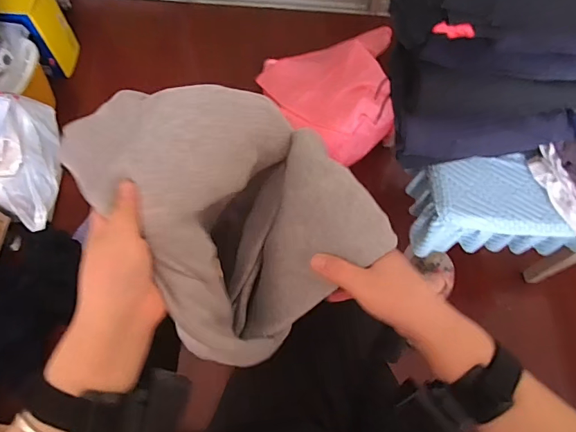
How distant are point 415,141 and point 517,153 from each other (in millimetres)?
250

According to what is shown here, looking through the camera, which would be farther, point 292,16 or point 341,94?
point 292,16

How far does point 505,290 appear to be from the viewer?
53.31 inches

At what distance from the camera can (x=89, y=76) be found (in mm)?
1455

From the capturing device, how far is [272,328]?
0.418 metres

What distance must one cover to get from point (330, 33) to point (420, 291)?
1431 millimetres

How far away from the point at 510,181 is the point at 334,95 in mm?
585

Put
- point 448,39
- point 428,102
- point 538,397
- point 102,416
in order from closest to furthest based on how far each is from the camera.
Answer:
point 102,416 → point 538,397 → point 448,39 → point 428,102

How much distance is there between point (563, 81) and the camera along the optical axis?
0.658 meters

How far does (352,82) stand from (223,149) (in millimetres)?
982

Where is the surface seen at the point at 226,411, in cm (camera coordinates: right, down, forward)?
(-7.5, 23.6, 51.2)

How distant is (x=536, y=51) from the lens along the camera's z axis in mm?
599

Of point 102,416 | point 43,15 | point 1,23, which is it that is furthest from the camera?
point 43,15

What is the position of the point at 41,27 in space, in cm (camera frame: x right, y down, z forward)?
(-75.1, -57.6, 129.3)

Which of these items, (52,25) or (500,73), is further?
(52,25)

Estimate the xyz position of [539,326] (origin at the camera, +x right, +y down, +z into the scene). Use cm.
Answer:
(121.2, 53.2, 204.0)

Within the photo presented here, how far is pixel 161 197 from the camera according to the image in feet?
1.068

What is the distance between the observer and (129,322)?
11.94 inches

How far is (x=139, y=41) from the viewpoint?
1552 millimetres

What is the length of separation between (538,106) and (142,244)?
2.227ft

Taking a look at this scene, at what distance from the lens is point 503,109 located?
2.286ft

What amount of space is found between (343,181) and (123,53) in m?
1.427

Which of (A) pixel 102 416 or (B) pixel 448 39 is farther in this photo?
(B) pixel 448 39
